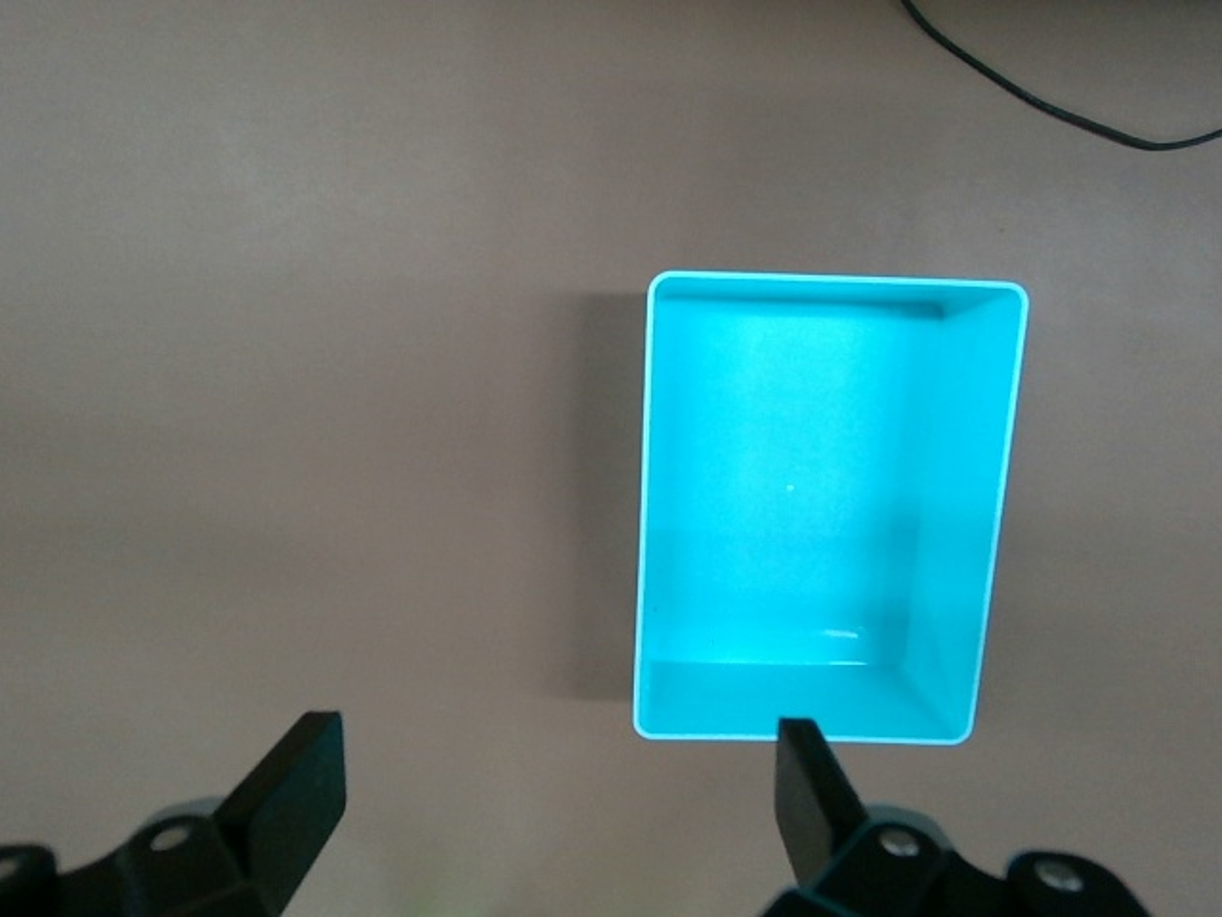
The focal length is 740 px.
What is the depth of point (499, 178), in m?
0.539
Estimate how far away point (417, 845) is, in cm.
63.8
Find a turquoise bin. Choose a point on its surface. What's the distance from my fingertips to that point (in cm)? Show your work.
Where the fingertips would meet: at (566, 730), depth: about 16.4 cm
Turquoise bin: at (829, 415), depth: about 57.2 cm
Forward = object depth - fingertip depth = 57.2 - 16.4 = 40.8 cm
Right of the fingertips: about 17.7 cm
Down from the fingertips: about -9.5 cm
Total distance = sqrt(forward^2 + right^2 + down^2) = sqrt(40.8^2 + 17.7^2 + (-9.5)^2) = 45.5 cm
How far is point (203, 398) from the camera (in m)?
0.566
